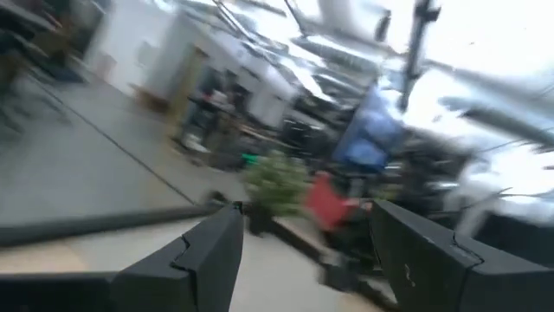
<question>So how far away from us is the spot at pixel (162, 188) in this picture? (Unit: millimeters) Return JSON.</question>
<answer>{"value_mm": 2976}</answer>
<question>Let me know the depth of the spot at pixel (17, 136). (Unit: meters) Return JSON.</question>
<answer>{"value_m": 2.467}</answer>
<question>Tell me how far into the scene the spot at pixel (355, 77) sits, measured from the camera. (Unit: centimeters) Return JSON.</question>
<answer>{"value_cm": 387.6}</answer>
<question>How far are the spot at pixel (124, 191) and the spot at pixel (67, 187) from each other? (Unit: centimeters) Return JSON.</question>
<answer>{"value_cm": 44.3}</answer>
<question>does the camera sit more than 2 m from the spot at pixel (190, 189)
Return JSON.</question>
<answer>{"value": true}</answer>
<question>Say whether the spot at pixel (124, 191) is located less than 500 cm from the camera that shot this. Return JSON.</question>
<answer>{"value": true}</answer>
